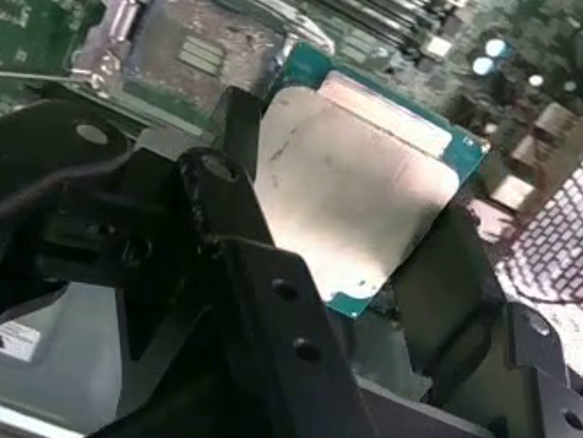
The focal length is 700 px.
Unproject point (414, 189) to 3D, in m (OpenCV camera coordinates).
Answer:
(0.026, -0.006, 0.147)

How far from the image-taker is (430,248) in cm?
15.1

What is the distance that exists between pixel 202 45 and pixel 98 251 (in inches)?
8.74

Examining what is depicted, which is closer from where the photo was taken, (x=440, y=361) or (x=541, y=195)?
(x=440, y=361)

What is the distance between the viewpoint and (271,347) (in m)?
0.08

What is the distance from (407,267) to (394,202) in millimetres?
17

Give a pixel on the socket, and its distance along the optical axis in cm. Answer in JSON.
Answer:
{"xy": [196, 53], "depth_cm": 31.4}

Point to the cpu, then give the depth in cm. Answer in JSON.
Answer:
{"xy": [352, 188], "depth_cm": 14.7}

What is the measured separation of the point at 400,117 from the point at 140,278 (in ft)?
0.20

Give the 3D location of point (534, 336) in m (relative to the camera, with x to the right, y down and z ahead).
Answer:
(0.041, 0.020, 0.118)

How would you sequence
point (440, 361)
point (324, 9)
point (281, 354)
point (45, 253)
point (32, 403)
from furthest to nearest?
point (324, 9) > point (32, 403) > point (440, 361) > point (45, 253) > point (281, 354)

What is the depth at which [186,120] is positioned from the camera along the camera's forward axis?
13.06 inches

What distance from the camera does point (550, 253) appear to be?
0.29 metres

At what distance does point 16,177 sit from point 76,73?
243 mm

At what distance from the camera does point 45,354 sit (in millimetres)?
264

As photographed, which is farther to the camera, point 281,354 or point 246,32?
point 246,32

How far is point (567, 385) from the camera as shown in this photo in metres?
0.11

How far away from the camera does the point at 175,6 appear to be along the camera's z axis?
0.30 m

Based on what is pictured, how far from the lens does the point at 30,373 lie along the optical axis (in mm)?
253
